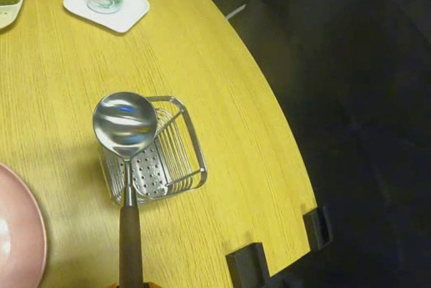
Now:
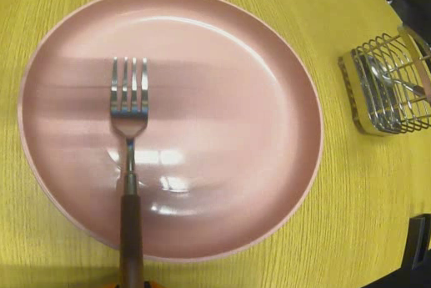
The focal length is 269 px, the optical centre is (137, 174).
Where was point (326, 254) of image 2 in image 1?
out of view
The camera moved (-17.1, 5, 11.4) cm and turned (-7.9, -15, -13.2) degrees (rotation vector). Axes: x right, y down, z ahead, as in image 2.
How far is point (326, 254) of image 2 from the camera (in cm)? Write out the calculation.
Same point in image 1: out of view, so can't triangulate
Depth ≈ 18.5 cm
